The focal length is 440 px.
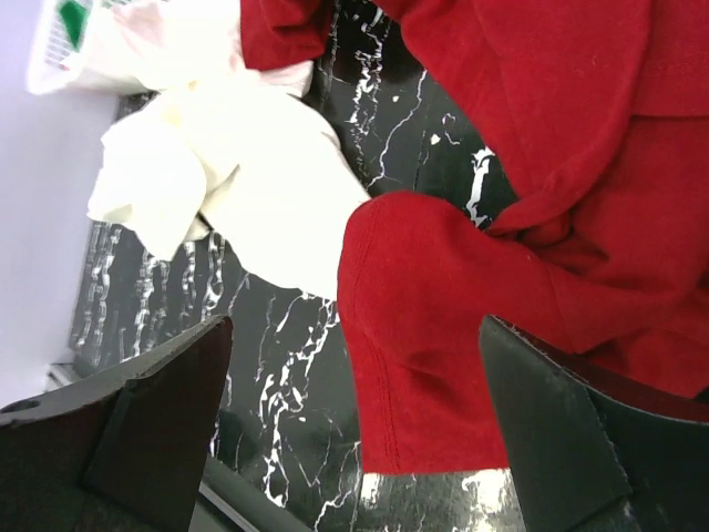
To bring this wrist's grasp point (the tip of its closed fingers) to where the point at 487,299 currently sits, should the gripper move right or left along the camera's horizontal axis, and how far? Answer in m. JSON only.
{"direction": "right", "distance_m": 0.058}

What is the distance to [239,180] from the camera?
361 mm

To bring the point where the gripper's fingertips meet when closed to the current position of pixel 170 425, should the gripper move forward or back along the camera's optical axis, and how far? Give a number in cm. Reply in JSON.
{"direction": "back", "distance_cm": 4.8}

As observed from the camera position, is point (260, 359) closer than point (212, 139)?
Yes

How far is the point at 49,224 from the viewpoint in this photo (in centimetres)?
64.7

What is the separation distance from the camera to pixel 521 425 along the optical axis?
0.11 meters

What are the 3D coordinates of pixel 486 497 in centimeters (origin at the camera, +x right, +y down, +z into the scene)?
(6.2, 11.0, 20.9)

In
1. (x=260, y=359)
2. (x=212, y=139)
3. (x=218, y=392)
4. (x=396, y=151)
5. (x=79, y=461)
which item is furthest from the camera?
(x=212, y=139)

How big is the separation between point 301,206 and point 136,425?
23.6cm

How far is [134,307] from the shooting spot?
20.04 inches

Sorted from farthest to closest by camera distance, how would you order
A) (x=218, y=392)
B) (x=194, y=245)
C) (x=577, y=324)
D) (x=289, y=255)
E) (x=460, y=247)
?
(x=194, y=245)
(x=289, y=255)
(x=460, y=247)
(x=577, y=324)
(x=218, y=392)

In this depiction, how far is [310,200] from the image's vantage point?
0.30 metres

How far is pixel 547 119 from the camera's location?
0.612 feet

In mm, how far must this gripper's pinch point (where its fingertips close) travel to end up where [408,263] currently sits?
81

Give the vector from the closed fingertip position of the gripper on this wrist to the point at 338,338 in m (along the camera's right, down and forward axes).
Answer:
(-0.012, 0.025, 0.139)

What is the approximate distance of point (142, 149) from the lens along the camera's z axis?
380 millimetres

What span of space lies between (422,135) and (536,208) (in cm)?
11.4

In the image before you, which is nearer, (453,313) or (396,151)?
(453,313)

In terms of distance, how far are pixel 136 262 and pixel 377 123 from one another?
374 millimetres

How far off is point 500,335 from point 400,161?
174 millimetres

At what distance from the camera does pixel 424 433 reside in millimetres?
232

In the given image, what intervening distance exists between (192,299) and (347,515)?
0.836 ft

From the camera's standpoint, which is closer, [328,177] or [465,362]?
[465,362]

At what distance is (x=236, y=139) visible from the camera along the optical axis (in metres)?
0.35

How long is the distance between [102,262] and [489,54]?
57.7 cm

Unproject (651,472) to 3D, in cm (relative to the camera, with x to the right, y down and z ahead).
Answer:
(4.3, 3.0, 6.3)

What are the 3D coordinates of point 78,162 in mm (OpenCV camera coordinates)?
(-434, -167, 663)
